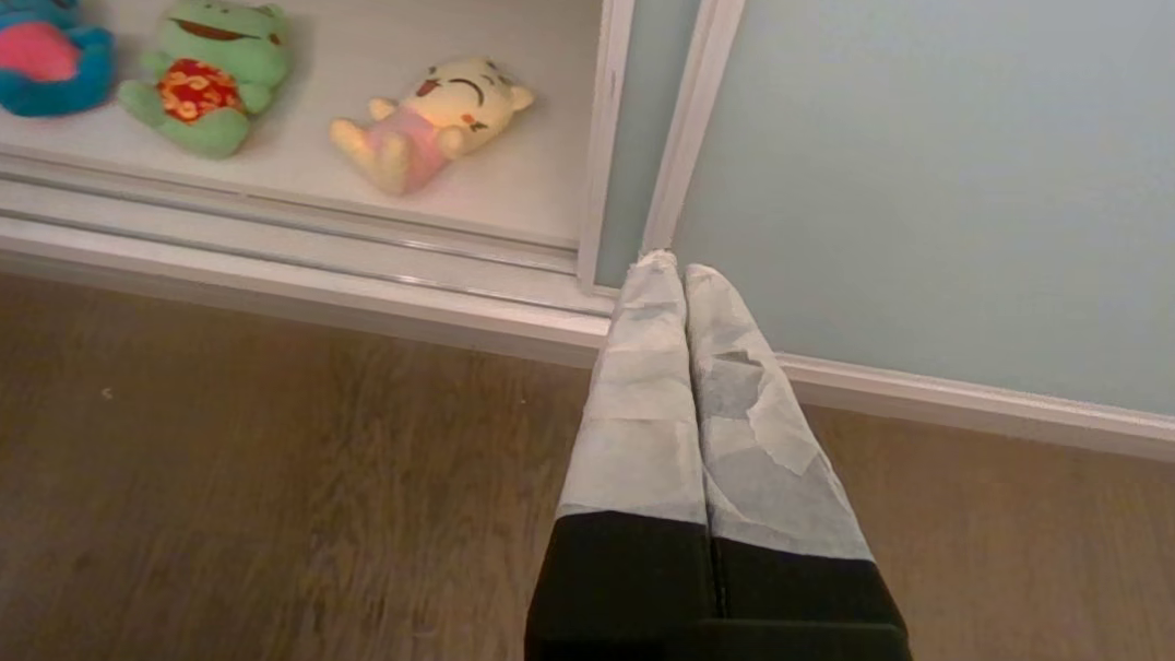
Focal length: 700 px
- Can the hand, opened 0.3 m, get around the frog near (218, 61)? (Y/N)
- Y.
- Using depth, how far is the pink belly near (28, 47) from the frog near (218, 61)?
- 0.181 m.
